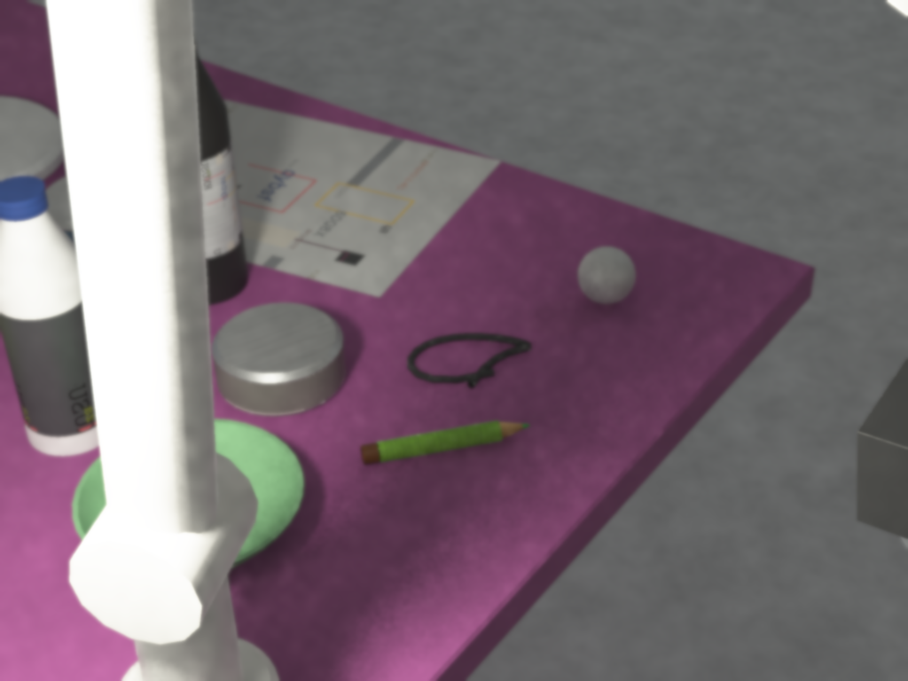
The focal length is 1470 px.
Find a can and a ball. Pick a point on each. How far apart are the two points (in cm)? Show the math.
Can: at (278, 359), depth ≈ 93.6 cm
Ball: at (606, 275), depth ≈ 101.0 cm
Offset in the image plane ≈ 22.4 cm
Depth offset = 101.0 - 93.6 = 7.4 cm
Distance = sqrt(offset in the image plane^2 + depth offset^2) = sqrt(22.4^2 + 7.4^2) = 23.6 cm
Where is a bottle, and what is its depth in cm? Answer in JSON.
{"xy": [44, 322], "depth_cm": 85.9}
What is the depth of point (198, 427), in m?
0.603
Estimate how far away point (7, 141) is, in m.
1.207
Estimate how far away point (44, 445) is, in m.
0.918
